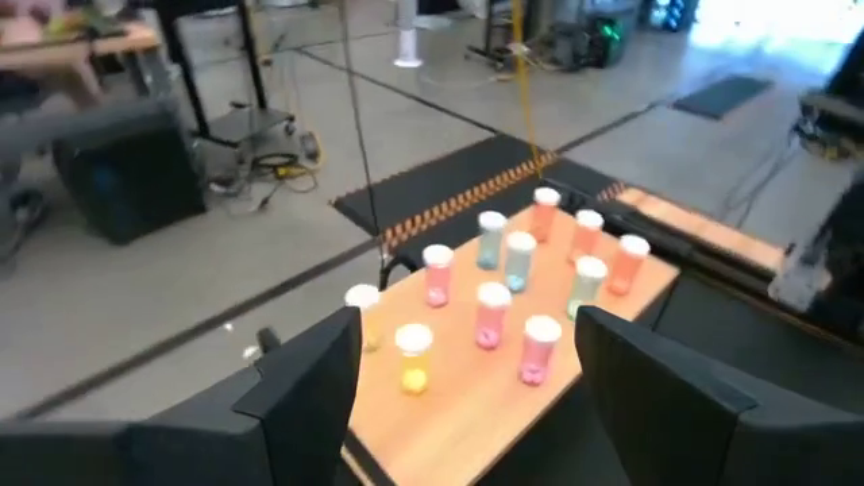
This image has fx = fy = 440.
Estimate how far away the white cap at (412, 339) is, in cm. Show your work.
Real size ~ 2.8 cm
Endpoints: (396, 339), (432, 339)
Size in pixels = 432 - 396 = 36 px
Distance = focal length * real size / size in pixels = 440 * 2.8 / 36 = 34.2 cm
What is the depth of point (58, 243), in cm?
220.1
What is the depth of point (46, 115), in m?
2.077
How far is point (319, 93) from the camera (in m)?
3.858
